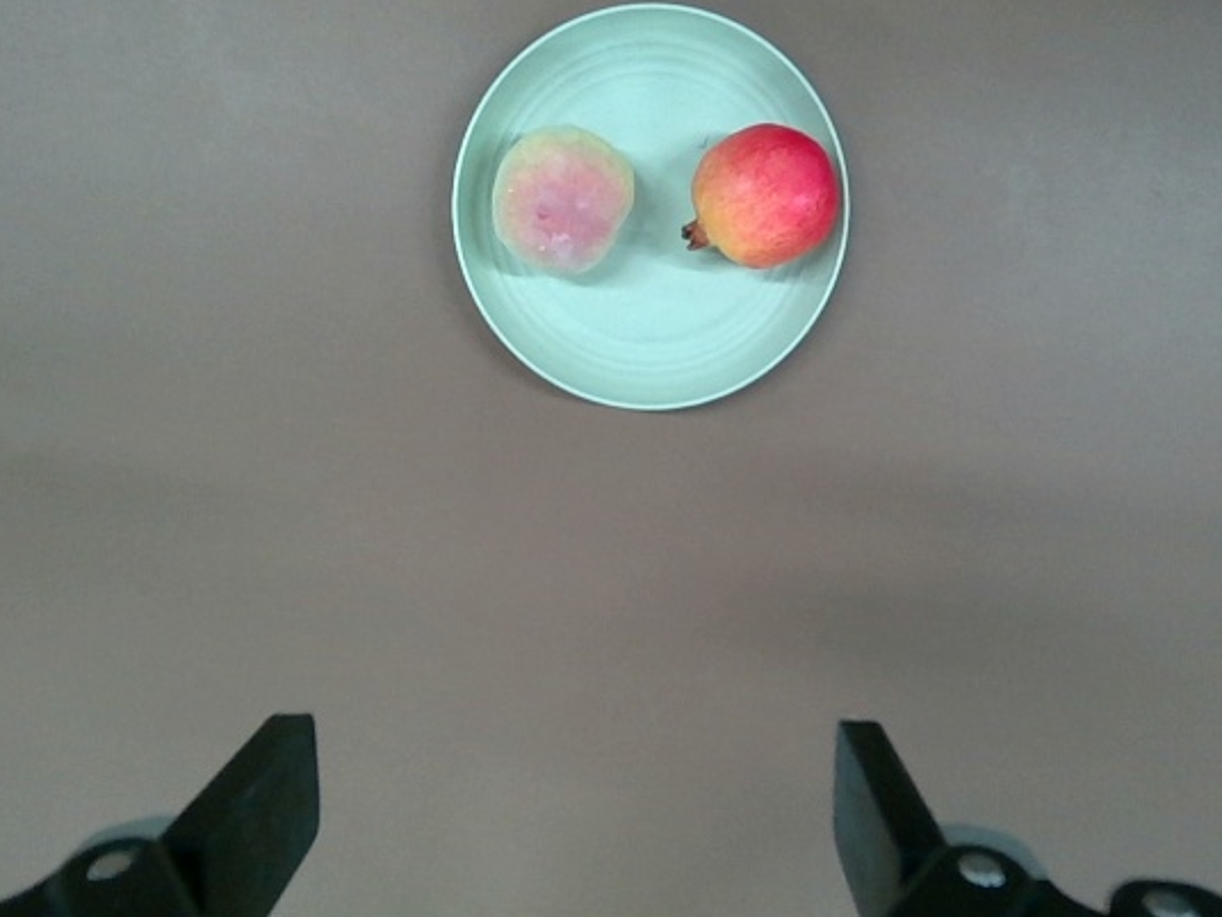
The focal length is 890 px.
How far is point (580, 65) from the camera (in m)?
0.497
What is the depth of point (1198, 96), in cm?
52.1
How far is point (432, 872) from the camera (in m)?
0.609
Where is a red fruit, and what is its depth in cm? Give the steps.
Location: (764, 185)
Edge pixels: (695, 172), (834, 218)
Apparent span = √((834 - 695)² + (218 - 172)²) = 146 px
True span ≈ 7.8 cm
Depth = focal length · true span / apparent span = 890 · 7.8 / 146 = 47.5 cm
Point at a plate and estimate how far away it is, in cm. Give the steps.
Location: (664, 329)
Edge pixels: (509, 65), (793, 348)
Apparent span = √((793 - 509)² + (348 - 65)²) = 401 px
True span ≈ 22.9 cm
Depth = focal length · true span / apparent span = 890 · 22.9 / 401 = 50.8 cm
